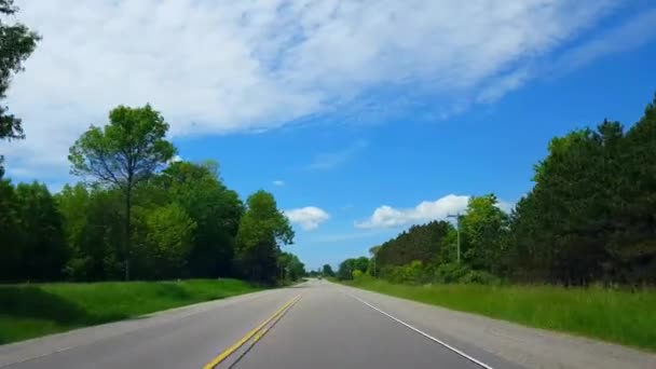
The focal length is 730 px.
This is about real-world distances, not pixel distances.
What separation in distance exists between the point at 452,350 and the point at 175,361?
6146 millimetres

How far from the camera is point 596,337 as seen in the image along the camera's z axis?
1980 cm

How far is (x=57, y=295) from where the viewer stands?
34031 millimetres

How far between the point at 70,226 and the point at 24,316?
47.8m

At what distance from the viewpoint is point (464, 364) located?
1352cm

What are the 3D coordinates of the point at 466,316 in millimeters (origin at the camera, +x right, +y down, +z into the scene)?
(5990, 5710, 31594)

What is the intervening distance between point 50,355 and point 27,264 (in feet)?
177

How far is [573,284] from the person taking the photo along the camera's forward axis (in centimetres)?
5400

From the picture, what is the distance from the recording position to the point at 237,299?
196ft

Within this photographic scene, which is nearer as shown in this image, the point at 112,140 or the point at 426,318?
the point at 426,318

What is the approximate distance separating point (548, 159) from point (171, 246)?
4105 centimetres

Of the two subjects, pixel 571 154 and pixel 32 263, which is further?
pixel 32 263

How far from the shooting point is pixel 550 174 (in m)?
58.6

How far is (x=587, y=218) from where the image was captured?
46406 millimetres

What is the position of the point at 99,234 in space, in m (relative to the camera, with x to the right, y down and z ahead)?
(-23.33, 5.13, 74.75)

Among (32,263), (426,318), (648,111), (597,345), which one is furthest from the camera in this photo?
(32,263)

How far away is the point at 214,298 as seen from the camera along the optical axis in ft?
213

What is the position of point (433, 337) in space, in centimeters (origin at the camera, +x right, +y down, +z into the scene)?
(289, 419, 2008)

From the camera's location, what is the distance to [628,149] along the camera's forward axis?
142 feet

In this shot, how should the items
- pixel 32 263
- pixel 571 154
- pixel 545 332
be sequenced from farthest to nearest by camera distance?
pixel 32 263 → pixel 571 154 → pixel 545 332

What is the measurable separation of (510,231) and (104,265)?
40.9 m

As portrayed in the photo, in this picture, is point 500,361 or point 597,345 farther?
point 597,345

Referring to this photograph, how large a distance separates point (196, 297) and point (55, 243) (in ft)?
54.7
